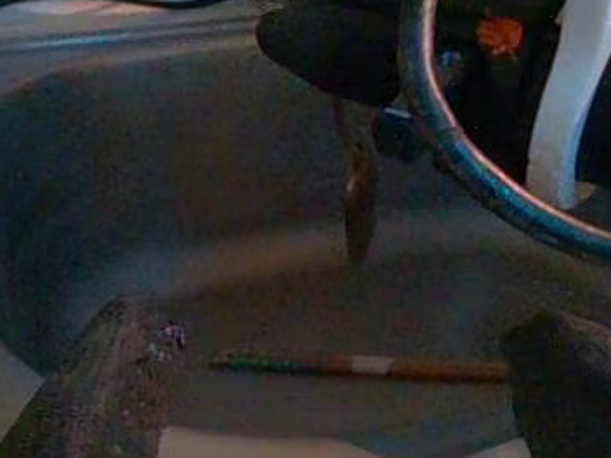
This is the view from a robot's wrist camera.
need distance the point at column 106, row 330 to the point at column 77, row 49
[centimeters] Round it.
=> 39 centimeters
At what distance from the camera does the point at column 77, row 49 appear, in centimeters? Round it.
=> 44 centimeters
What's the spatial distance between the point at column 85, row 45 and the point at column 118, row 415, in centimeters? Round it.
=> 41 centimeters
Which of the point at column 85, row 45 and the point at column 106, row 330 is at the greater distance from the camera?
=> the point at column 85, row 45
